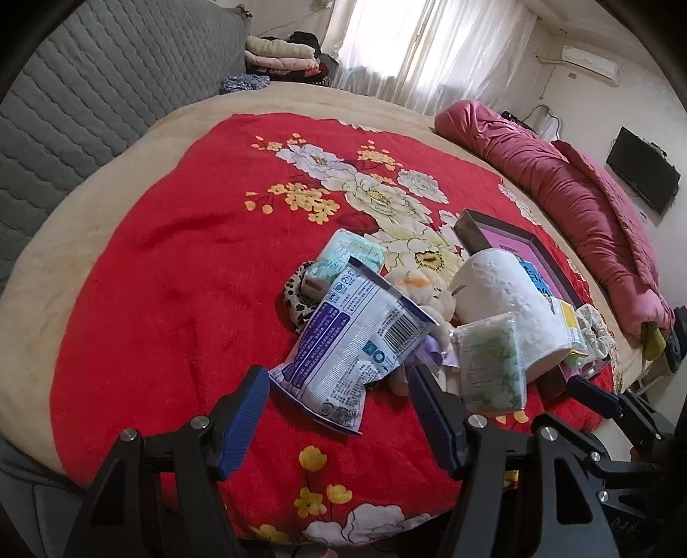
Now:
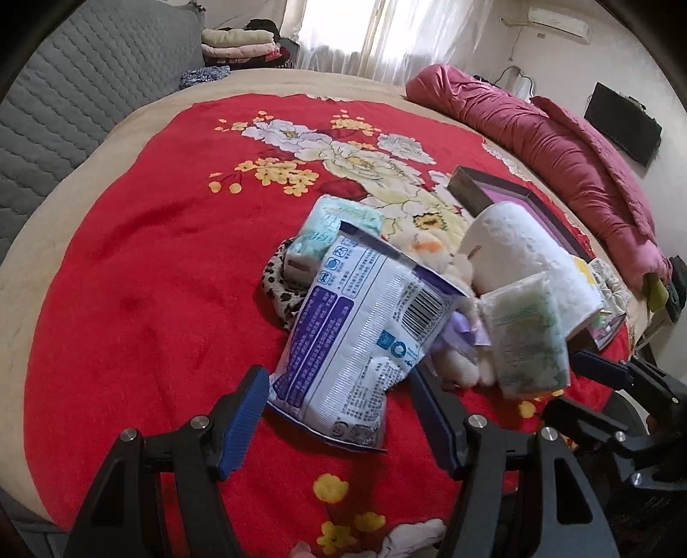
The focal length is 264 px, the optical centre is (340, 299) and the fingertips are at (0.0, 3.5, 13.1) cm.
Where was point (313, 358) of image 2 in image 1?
[315, 353]
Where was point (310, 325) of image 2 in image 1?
[316, 329]
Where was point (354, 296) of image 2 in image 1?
[351, 313]
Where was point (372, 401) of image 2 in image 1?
[353, 390]
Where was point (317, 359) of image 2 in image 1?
[318, 354]
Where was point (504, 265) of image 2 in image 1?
[483, 303]
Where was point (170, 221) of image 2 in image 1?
[209, 229]
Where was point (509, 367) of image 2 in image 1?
[472, 387]
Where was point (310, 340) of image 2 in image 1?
[315, 340]
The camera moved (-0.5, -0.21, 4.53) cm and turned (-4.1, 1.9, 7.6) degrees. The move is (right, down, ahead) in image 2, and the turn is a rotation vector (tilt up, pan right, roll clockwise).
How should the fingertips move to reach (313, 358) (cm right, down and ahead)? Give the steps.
Match in image 1: (315, 353)
Lens distortion: small
Corrected for the turn = (315, 353) rotated by (4.1, -1.9, -7.6) degrees = (313, 337)
Shift in y = 337 - 358 = -21 px
Pixels from centre = 337 - 299 = 38 px
Depth = (focal length · move down - pixels from centre · move ahead) / shift = (264 · (-0.21) - 38 · 4.53) / (-21) = (-55.44 - 172.14) / (-21) = -227.58 / (-21) = 10.8 cm
Right of the camera = (x - centre x) · depth / focal length = (313 - 340) · 10.8 / 264 = -1.1 cm
Down from the camera = (y - centre y) · depth / focal length = (358 - 299) · 10.8 / 264 = 2.4 cm
Offset = (right, down, depth) - fingertips = (-1.1, 2.4, 10.8) - (0.0, 3.5, 13.1) = (-1.1, -1.1, -2.3) cm
Between the fingers? maybe
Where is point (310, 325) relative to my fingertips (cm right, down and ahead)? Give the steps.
Match in image 1: (316, 329)
Lens distortion: too large to triangulate
Depth ≈ 11.8 cm
Right of the camera = (x - centre x) · depth / focal length = (310 - 340) · 11.8 / 264 = -1.3 cm
Down from the camera = (y - centre y) · depth / focal length = (325 - 299) · 11.8 / 264 = 1.2 cm
Offset = (right, down, depth) - fingertips = (-1.3, 1.2, 11.8) - (0.0, 3.5, 13.1) = (-1.3, -2.3, -1.3) cm
Between the fingers? no
